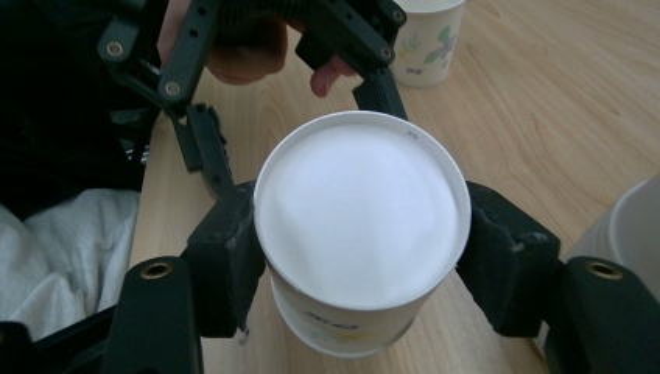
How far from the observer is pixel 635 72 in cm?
29.4

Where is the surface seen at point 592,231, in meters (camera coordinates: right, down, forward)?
(0.111, 0.018, 0.140)

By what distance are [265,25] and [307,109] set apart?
0.492ft

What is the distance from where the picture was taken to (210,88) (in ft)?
1.252

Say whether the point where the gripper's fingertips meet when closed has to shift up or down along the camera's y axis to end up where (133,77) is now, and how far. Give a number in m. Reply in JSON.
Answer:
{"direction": "up", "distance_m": 0.049}

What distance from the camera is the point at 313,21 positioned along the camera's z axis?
16.0cm

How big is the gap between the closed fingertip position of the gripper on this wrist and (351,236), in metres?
0.029

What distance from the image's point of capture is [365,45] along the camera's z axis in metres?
0.156

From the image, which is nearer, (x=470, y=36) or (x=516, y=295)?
(x=516, y=295)

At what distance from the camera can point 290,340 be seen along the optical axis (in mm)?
209

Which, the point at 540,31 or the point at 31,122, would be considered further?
the point at 540,31

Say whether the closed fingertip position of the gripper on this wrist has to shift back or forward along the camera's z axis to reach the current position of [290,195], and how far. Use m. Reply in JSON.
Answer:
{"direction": "back", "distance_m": 0.024}

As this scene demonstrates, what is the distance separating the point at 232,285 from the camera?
7.1 centimetres

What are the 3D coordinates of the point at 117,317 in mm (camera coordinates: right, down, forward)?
(-36, 22, 57)

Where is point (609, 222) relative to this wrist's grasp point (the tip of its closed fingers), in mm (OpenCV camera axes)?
(97, 5, 14)

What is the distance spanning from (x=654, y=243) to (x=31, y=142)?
1.360ft

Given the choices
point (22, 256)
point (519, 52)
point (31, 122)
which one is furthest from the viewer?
point (519, 52)

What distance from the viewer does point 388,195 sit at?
88mm

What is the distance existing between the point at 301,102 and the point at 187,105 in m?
0.226

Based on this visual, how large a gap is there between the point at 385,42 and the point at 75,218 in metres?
0.299

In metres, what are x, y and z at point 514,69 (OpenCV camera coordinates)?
(0.178, -0.113, 0.322)

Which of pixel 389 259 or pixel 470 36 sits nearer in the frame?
pixel 389 259

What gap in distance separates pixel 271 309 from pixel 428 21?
0.246 meters

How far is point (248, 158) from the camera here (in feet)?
1.006

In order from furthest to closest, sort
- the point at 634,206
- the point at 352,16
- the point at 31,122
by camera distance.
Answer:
the point at 31,122, the point at 352,16, the point at 634,206

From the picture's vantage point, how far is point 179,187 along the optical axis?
0.986ft

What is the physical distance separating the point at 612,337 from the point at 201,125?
12.4 cm
